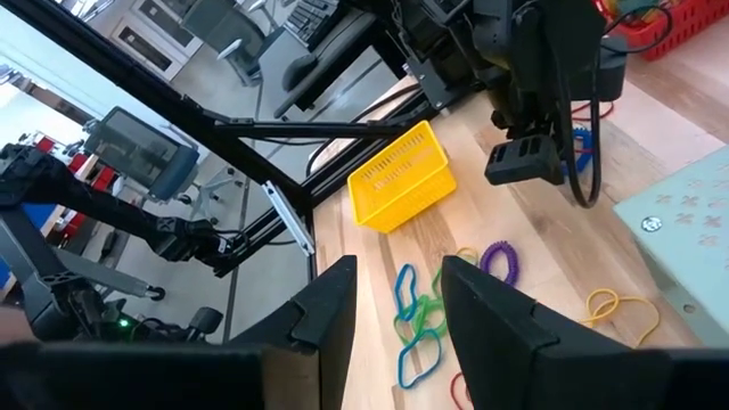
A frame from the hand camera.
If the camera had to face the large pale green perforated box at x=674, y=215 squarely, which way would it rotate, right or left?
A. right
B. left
A. right
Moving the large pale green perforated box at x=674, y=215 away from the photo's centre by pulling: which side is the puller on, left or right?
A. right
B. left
A. right
